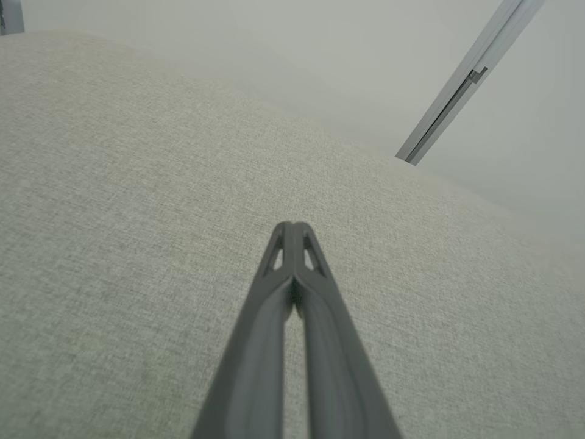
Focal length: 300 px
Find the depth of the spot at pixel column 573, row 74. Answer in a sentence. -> From the viewpoint of this photo, the spot at pixel column 573, row 74 is 22.2 inches away.
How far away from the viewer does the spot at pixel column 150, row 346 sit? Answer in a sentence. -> The spot at pixel column 150, row 346 lies at roughly 5.5 inches from the camera.
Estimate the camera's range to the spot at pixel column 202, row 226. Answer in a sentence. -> Seen from the camera, the spot at pixel column 202, row 226 lies at a depth of 7.7 inches.
